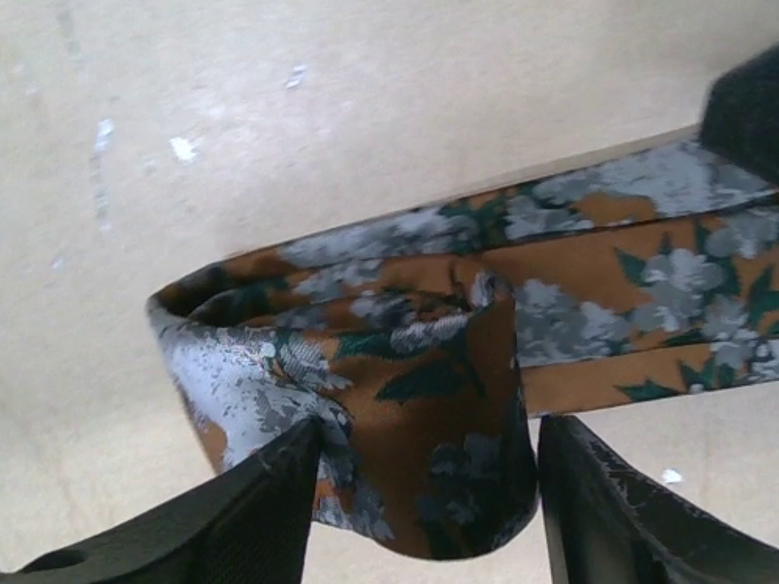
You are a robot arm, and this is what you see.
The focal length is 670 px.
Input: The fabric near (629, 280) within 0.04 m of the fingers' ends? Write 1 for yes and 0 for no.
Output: 0
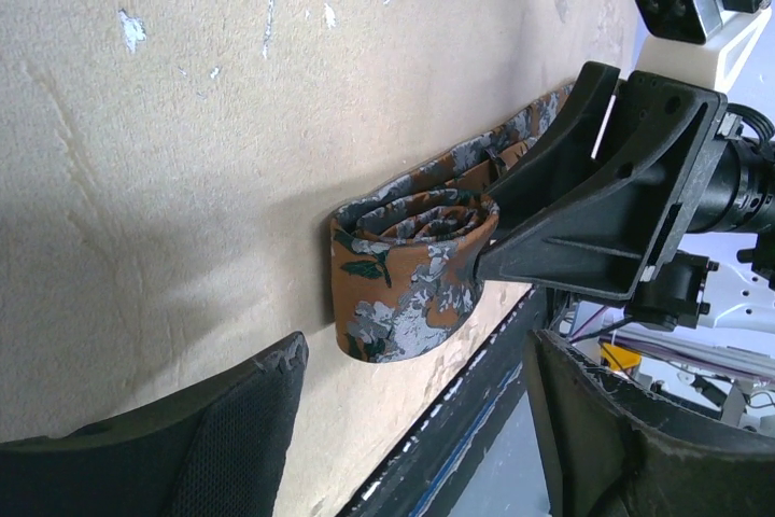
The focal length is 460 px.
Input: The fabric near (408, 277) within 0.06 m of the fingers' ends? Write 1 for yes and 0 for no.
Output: 1
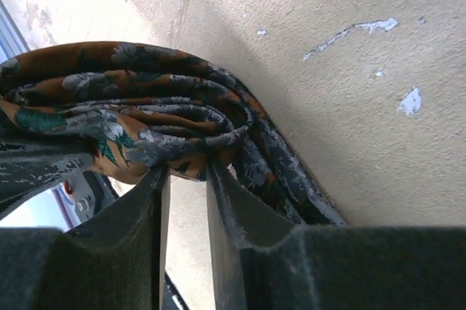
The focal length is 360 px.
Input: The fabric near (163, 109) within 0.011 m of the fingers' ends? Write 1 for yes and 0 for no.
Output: 0
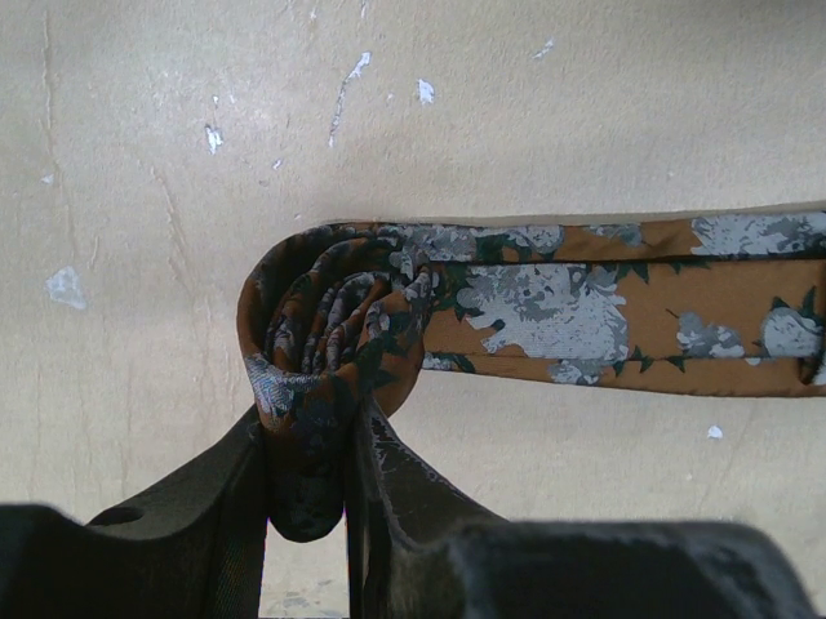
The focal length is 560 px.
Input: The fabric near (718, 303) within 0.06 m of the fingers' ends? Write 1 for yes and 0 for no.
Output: 0
